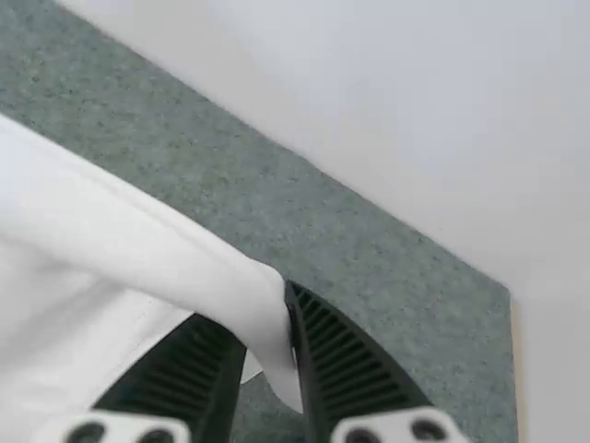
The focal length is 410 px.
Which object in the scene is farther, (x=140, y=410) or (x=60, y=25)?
(x=60, y=25)

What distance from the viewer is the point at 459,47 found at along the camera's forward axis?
39.5 centimetres

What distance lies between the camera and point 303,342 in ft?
0.34

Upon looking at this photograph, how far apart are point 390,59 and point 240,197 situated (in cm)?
21.3

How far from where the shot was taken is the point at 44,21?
43.4 centimetres

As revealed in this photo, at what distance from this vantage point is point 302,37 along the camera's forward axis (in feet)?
1.40

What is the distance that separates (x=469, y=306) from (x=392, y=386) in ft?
1.76

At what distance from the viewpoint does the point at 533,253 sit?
58.1 cm

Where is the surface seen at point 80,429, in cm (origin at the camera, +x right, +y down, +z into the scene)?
(-3.8, 3.5, 7.0)

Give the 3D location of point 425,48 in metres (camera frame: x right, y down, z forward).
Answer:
(0.117, -0.168, 0.404)

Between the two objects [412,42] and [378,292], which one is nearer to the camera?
[412,42]

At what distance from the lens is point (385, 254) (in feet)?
1.76

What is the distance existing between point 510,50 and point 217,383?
0.41 m

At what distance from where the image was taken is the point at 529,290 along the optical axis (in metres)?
0.63

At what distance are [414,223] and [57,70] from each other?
0.47m

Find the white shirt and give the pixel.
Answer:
(120, 249)

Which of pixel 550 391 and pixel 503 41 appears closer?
pixel 503 41

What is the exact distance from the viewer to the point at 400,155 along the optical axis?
509mm
